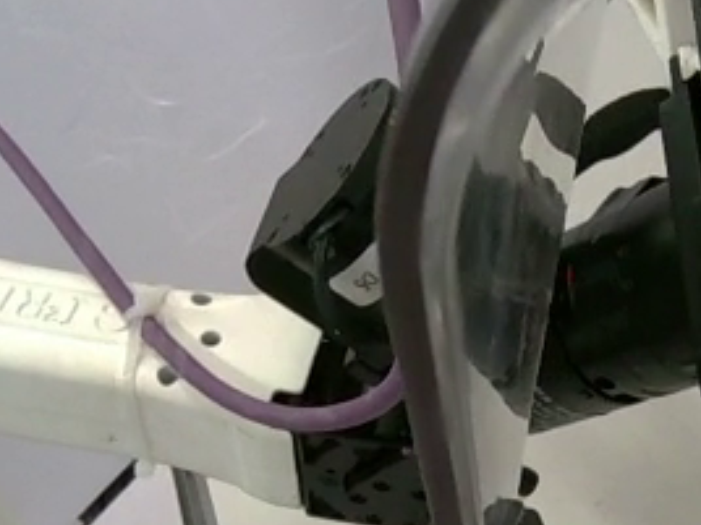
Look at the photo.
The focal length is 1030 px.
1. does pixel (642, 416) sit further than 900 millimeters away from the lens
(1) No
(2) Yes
(1)
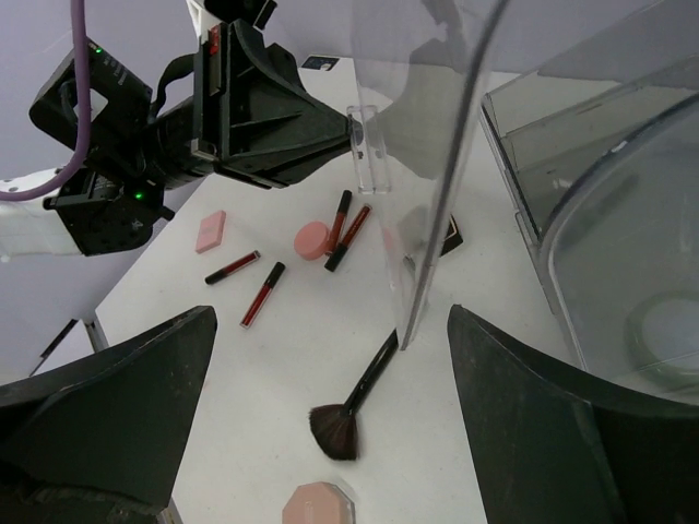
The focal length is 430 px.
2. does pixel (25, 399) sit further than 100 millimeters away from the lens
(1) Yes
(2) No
(2)
